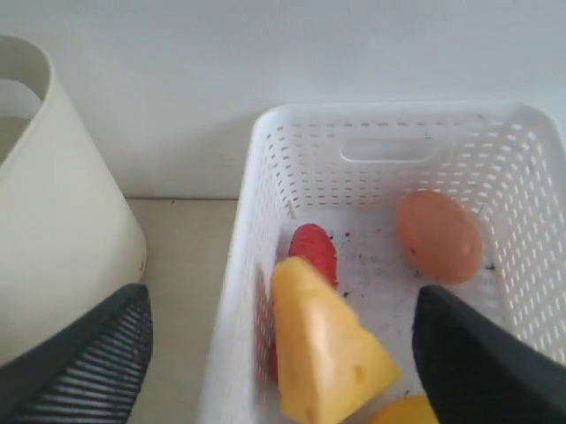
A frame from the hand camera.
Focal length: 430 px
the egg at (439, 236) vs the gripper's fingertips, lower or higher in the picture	Higher.
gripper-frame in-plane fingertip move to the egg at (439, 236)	Right: 0.09 m, down: 0.03 m.
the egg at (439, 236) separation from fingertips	0.15 m.
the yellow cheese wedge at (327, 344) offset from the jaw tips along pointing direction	0.05 m.
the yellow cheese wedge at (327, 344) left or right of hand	Right.
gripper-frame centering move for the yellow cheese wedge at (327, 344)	Right: 0.02 m, down: 0.05 m.
